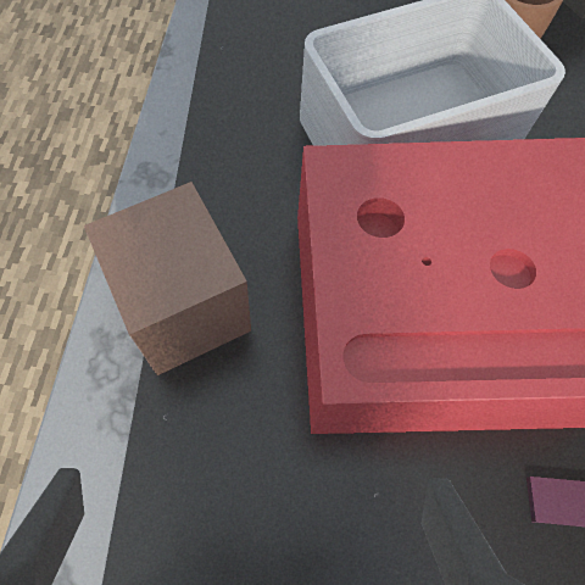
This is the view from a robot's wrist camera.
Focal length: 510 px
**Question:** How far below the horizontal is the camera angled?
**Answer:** 64°.

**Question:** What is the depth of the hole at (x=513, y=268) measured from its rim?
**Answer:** 0.6cm.

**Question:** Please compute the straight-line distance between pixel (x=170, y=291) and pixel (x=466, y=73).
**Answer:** 27.3cm.

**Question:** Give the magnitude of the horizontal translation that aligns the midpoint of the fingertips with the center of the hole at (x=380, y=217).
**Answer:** 13.7cm.

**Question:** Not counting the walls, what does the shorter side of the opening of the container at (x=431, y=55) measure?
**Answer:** 7.9cm.

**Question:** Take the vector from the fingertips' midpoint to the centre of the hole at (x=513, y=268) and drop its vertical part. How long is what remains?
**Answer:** 14.8cm.

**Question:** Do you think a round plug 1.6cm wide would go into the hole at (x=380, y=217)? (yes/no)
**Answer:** Yes.

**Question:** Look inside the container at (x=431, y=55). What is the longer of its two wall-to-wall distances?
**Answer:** 11.8cm.

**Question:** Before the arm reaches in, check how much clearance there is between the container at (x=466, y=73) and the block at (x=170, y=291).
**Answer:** 9.0cm.

